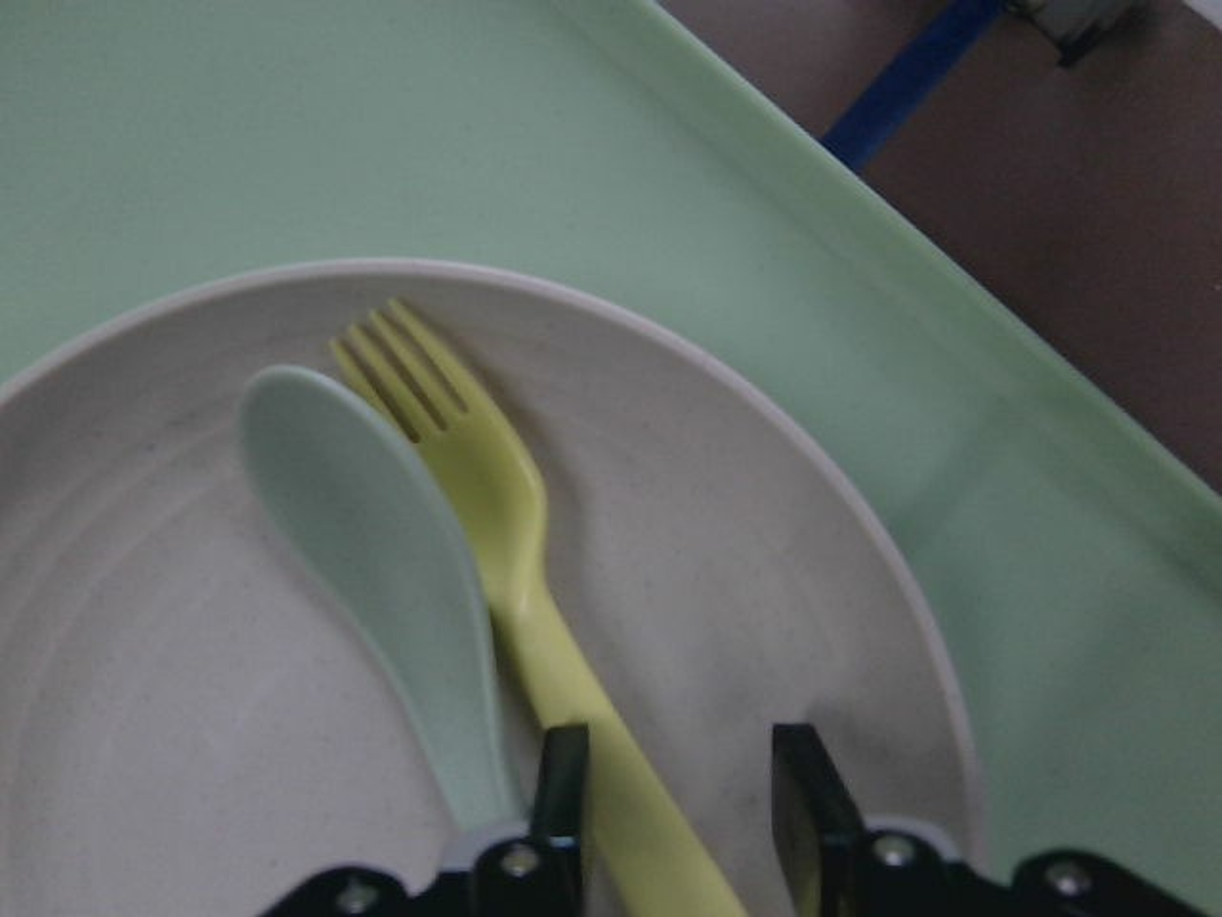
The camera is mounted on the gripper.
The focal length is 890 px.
**Question:** What distance separates the plate seen at (210, 746) from the camera? Round it.
**Answer:** I'd estimate 0.17 metres.

**Question:** What's the depth of the spoon seen at (340, 482) in this frame? Round it.
**Answer:** The camera is 0.17 metres from the spoon seen at (340, 482).

**Question:** Compute the depth of the fork seen at (396, 363) in camera coordinates. Round it.
**Answer:** About 0.17 metres.

